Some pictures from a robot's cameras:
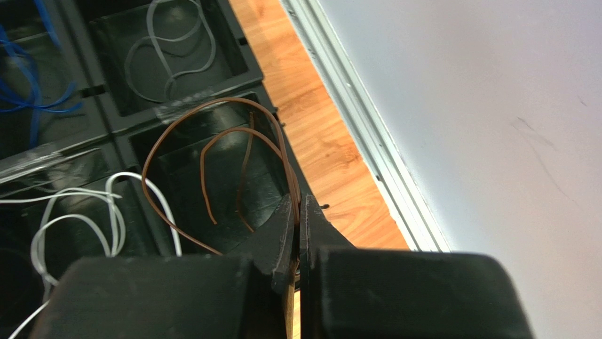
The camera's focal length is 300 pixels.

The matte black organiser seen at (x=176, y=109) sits 0.225 meters from the camera.
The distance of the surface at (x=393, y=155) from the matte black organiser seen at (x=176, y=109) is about 0.260 meters.
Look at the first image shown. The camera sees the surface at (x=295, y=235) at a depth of 0.101 meters.
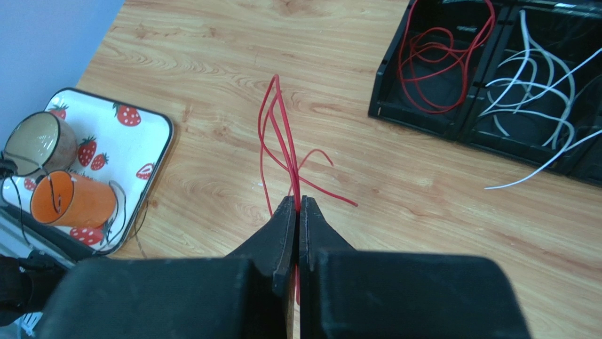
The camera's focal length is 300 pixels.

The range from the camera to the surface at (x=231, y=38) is 0.585 meters.
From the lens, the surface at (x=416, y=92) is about 0.447 meters away.
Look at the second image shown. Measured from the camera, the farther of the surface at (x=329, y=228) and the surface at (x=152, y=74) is the surface at (x=152, y=74).
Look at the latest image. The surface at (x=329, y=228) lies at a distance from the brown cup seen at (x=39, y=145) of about 0.678 meters.
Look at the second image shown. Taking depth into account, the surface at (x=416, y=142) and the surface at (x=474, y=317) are 0.432 meters apart.
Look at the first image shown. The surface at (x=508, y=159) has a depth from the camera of 0.250 meters.
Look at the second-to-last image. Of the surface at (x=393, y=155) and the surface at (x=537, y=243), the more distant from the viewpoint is the surface at (x=393, y=155).
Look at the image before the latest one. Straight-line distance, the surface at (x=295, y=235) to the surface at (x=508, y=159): 0.233 meters.
